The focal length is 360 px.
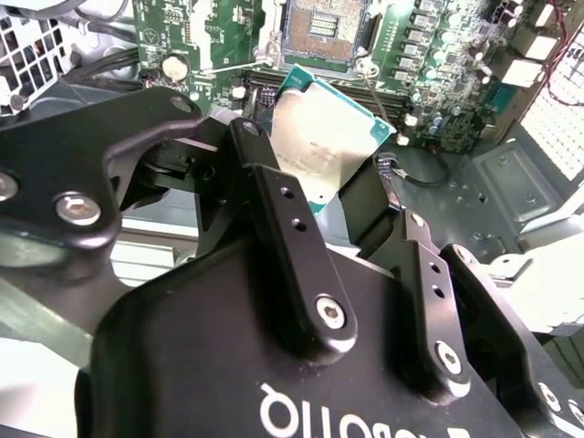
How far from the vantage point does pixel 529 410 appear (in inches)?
3.30

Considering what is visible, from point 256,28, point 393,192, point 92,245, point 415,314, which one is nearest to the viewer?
point 92,245

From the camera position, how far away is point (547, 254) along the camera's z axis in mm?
223

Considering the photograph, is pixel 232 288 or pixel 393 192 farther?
pixel 393 192

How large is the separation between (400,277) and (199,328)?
6.2 centimetres

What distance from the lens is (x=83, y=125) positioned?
0.257ft

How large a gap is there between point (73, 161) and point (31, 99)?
255mm

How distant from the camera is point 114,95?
32.1 cm

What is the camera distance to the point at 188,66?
29.2 centimetres

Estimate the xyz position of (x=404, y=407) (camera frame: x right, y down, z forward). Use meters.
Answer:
(0.022, 0.036, 0.069)

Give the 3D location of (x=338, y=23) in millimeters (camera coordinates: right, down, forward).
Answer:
(36, -144, 266)

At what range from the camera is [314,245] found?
0.081 m

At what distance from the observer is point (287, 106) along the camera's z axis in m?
0.140

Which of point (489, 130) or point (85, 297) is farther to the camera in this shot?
point (489, 130)

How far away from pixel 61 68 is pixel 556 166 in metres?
0.380

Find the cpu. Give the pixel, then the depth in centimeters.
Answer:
[324, 137], 14.8 centimeters

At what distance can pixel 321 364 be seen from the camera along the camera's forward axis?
0.066m

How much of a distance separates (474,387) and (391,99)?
0.269 meters
